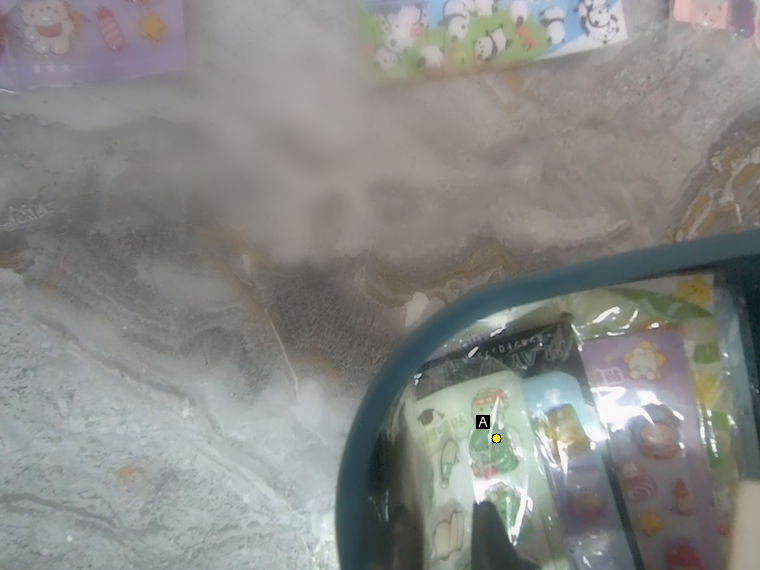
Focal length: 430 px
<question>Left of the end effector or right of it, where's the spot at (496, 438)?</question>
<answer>Right</answer>
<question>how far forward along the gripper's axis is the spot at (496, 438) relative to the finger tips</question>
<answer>39 mm</answer>
